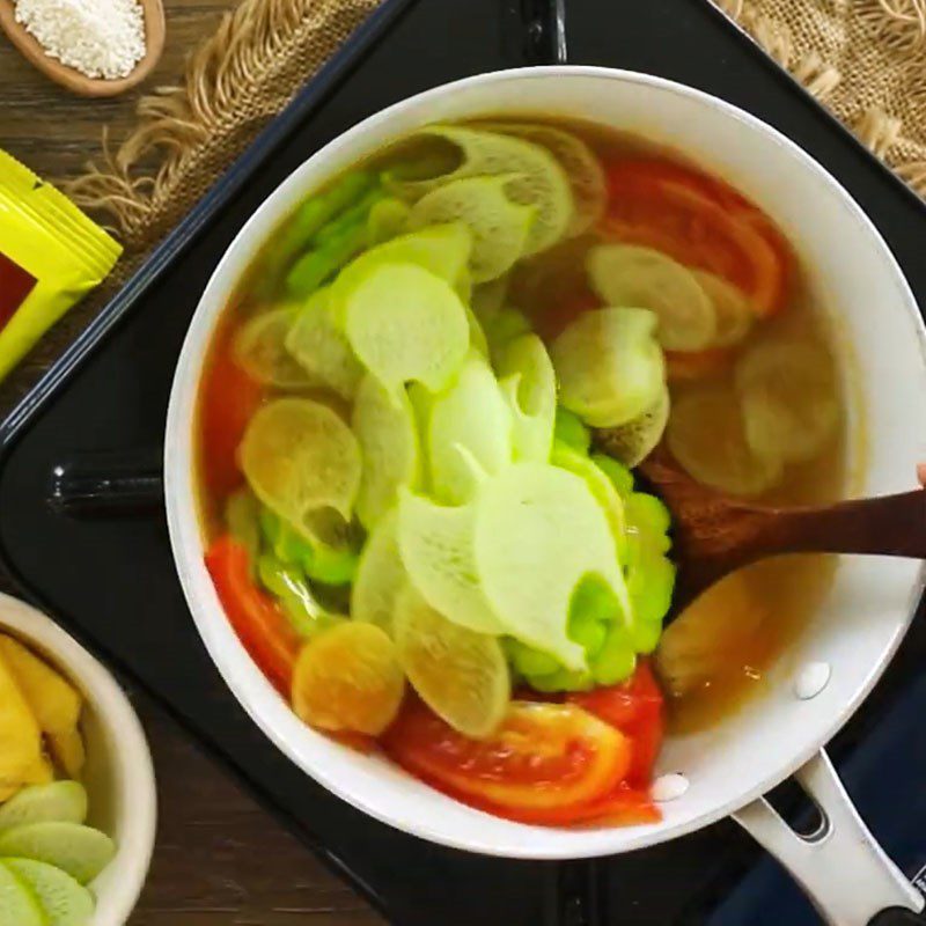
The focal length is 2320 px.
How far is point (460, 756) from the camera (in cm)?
61.5
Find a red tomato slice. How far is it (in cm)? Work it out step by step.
Position in the image: (515, 758)
Edge pixels: (386, 749), (626, 768)
Apparent size = √((626 − 386)² + (768 − 749)²) = 241 px
True size ≈ 6.4 cm
Depth = focal length × true size / apparent size = 2320 × 6.4 / 241 = 61.6 cm
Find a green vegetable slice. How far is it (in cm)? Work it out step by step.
Position in the image: (543, 553)
Edge pixels: (529, 463), (566, 667)
Apparent size = √((566 − 529)² + (667 − 463)²) = 207 px
True size ≈ 5.3 cm
Depth = focal length × true size / apparent size = 2320 × 5.3 / 207 = 59.4 cm
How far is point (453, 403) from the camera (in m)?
0.602
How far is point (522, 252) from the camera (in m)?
0.621
